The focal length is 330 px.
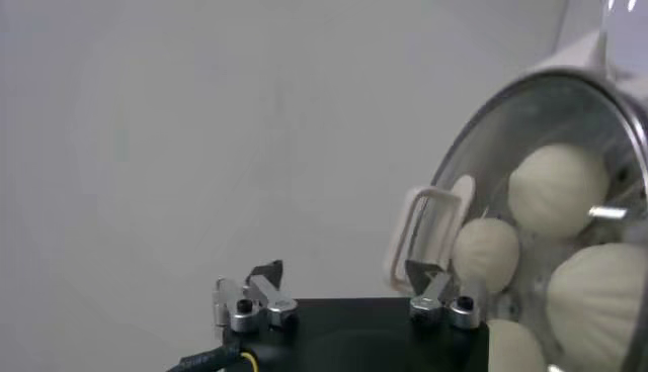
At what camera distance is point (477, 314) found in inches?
5.88

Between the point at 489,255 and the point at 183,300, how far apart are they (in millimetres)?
481

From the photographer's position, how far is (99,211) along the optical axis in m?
0.555

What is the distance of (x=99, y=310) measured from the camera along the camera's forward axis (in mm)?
549

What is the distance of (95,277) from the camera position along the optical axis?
550mm

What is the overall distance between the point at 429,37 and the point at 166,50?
0.467m

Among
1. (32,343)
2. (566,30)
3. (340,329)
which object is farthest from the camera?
(566,30)

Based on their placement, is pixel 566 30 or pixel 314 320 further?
pixel 566 30

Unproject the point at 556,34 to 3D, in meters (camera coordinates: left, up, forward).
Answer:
(-0.429, 0.289, 0.616)

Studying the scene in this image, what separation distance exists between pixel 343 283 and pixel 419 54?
430 millimetres

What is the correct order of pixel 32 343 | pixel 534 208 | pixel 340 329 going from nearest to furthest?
pixel 340 329 → pixel 534 208 → pixel 32 343

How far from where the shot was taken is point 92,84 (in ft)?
1.839

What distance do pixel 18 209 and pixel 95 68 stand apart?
0.267m

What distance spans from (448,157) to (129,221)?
514 mm

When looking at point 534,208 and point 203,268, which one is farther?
point 203,268

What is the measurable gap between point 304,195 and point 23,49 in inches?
20.89

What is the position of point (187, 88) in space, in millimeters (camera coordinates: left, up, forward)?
(241, 174, 571)

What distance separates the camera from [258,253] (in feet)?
1.856

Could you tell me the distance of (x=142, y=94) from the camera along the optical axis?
1.857 feet

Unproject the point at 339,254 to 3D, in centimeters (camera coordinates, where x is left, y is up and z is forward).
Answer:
(-2.1, -11.2, 57.3)

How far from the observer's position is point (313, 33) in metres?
0.587

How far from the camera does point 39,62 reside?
0.555 meters

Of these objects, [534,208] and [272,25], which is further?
[272,25]
